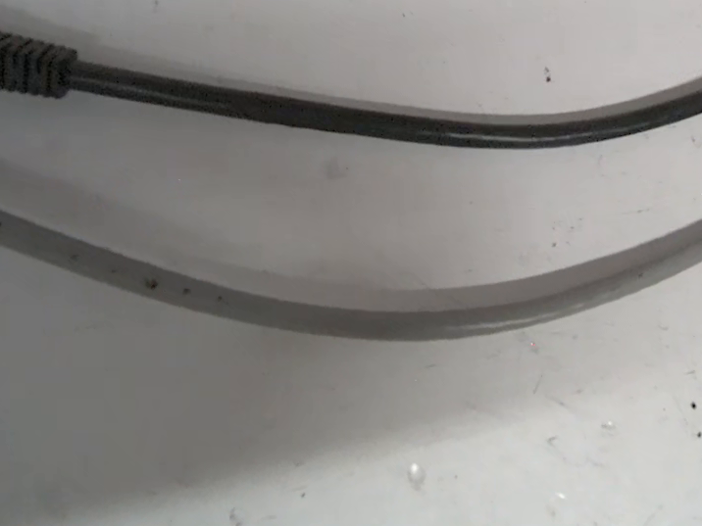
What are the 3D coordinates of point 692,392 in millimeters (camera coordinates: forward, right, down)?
(165, 91, 33)

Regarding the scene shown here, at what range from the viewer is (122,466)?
0.162 meters

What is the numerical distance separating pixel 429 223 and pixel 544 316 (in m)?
0.037

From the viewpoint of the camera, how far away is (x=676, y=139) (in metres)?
0.168

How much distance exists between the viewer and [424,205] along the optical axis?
0.166 metres

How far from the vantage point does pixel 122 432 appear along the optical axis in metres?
0.163

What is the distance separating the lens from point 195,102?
16.2cm

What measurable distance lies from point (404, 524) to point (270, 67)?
0.106 m

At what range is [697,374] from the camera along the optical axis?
165mm

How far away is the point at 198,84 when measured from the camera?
0.162 metres

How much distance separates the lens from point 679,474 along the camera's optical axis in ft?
0.537

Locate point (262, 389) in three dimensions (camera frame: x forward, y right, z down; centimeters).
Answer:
(16.3, -1.7, 2.6)

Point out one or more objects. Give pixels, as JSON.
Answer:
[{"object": "black cable", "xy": [520, 125]}, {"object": "flat gray cable", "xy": [417, 316]}]

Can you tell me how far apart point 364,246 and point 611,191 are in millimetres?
66

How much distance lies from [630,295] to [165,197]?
11.5 cm
